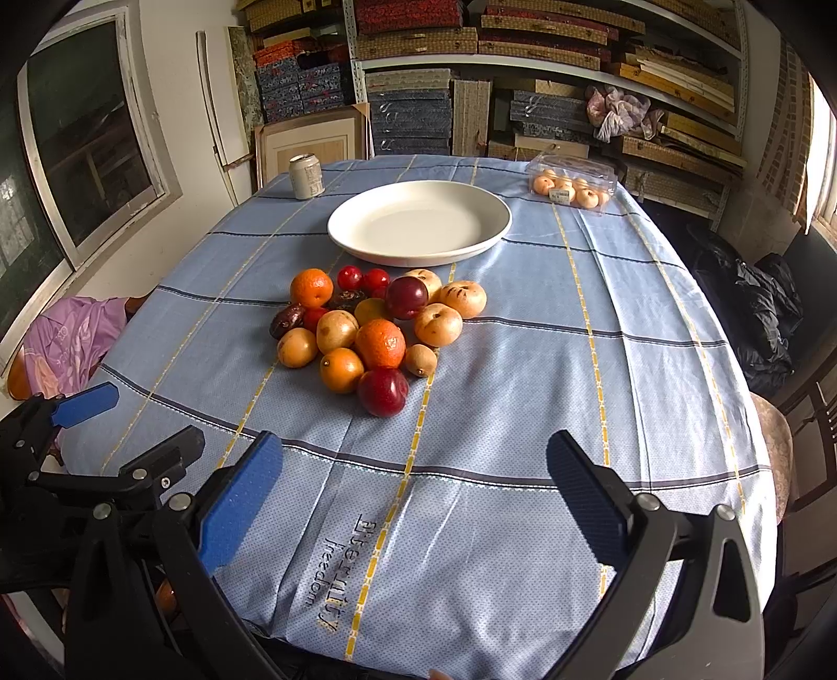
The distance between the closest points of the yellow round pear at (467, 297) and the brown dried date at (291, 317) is 0.137 metres.
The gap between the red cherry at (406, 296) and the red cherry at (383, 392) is 0.058 metres.
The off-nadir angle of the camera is 43°.
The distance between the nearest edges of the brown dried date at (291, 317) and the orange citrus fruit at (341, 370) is 0.070 metres.
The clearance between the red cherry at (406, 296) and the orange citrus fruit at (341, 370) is 0.053 metres.
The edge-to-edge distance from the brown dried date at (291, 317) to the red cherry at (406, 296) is 0.089 metres.
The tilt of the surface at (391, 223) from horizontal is 2°.
